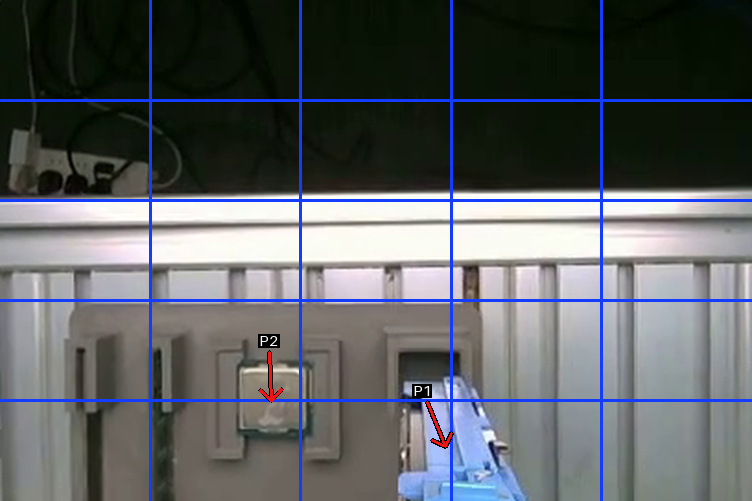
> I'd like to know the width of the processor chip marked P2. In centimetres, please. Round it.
4
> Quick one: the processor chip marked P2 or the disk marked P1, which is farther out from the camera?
processor chip
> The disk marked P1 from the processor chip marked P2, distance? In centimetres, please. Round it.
19
